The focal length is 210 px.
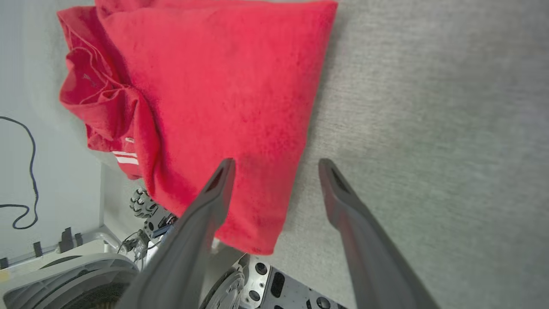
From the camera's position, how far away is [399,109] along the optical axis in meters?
0.100

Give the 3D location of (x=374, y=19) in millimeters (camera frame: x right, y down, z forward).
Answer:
(48, -63, 98)

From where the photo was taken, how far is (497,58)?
80mm

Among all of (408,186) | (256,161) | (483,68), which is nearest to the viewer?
(483,68)

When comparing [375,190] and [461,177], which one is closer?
[461,177]

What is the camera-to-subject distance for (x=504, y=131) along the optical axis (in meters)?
0.083

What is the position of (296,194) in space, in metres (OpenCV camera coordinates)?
(0.016, 0.028, 0.142)

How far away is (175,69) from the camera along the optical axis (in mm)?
145

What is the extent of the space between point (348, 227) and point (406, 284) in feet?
0.076

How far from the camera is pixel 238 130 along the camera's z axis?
0.133m

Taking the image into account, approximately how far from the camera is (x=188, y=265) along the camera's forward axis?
62 millimetres

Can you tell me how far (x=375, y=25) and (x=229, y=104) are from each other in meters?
0.088

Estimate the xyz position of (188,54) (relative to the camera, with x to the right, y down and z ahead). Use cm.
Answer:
(-5.5, -6.3, 13.5)

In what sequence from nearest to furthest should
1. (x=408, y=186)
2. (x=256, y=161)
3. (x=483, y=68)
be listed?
(x=483, y=68) → (x=408, y=186) → (x=256, y=161)

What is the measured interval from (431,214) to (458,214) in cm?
1.1

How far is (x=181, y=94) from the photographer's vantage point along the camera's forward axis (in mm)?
150

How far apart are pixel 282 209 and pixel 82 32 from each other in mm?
208

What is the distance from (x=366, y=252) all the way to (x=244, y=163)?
9.1cm

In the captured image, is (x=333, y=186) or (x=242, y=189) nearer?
(x=333, y=186)

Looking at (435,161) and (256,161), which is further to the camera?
(256,161)

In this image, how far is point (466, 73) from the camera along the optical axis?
0.086 meters

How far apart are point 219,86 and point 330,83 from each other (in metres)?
0.067

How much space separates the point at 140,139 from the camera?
16.1 cm
